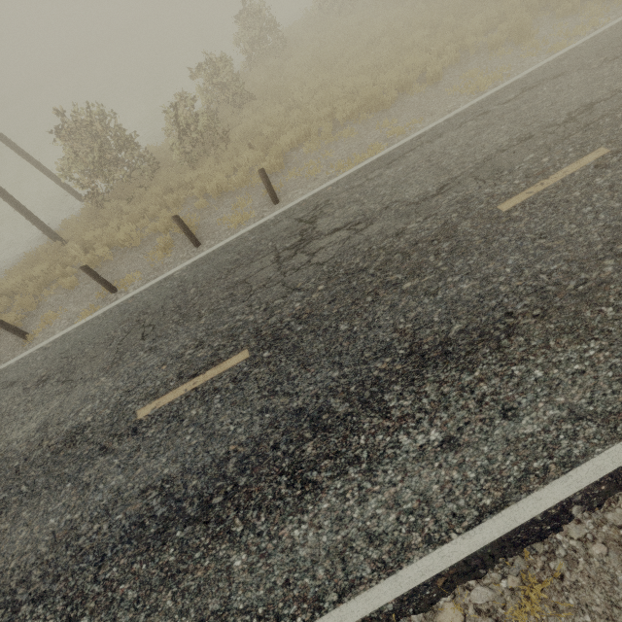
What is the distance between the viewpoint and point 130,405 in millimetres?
5645

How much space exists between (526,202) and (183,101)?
10632 millimetres

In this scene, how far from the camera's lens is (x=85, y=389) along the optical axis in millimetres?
6277

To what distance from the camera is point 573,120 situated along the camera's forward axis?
632 centimetres

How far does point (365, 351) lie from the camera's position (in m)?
4.82

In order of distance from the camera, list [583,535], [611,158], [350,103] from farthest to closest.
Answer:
[350,103] → [611,158] → [583,535]

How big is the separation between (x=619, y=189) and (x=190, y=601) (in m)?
8.58

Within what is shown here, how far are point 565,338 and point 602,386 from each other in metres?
0.67

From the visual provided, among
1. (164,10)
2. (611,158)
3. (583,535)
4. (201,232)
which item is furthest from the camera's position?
(164,10)

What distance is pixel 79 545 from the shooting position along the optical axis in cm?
449

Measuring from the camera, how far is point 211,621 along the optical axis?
141 inches

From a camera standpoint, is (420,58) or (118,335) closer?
(118,335)

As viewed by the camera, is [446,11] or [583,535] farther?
[446,11]

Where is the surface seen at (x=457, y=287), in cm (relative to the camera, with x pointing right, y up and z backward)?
(233, 38, -496)

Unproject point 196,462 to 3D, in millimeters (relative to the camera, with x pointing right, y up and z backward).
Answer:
(-1707, -2259, -4648)

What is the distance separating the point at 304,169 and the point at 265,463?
782cm

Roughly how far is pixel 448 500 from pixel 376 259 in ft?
12.7

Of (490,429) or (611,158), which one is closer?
(490,429)

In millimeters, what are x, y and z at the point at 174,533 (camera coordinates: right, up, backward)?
(-1845, -3001, -4203)

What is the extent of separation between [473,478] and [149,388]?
5.35 metres

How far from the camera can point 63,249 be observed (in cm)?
1096

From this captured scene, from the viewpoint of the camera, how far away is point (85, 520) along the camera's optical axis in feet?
15.3
